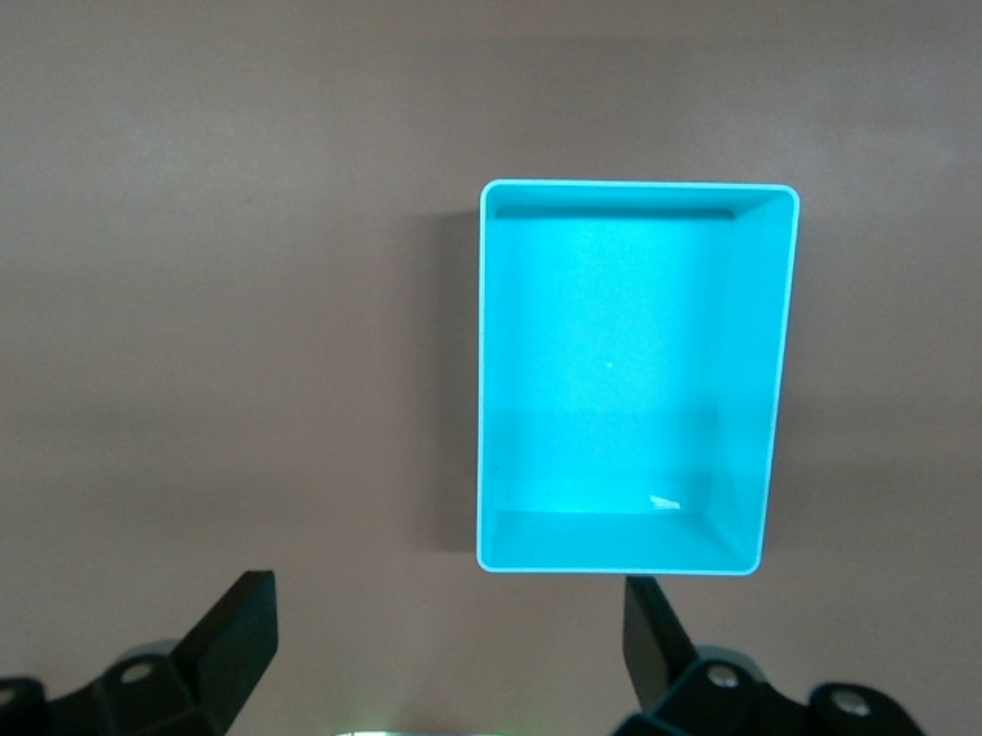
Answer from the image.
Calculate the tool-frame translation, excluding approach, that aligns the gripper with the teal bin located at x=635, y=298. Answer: The alignment correction needed for the teal bin located at x=635, y=298 in gripper coordinates is 14.4 centimeters to the right and 8.1 centimeters up.
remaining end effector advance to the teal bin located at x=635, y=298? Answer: Looks like 39.5 centimeters.
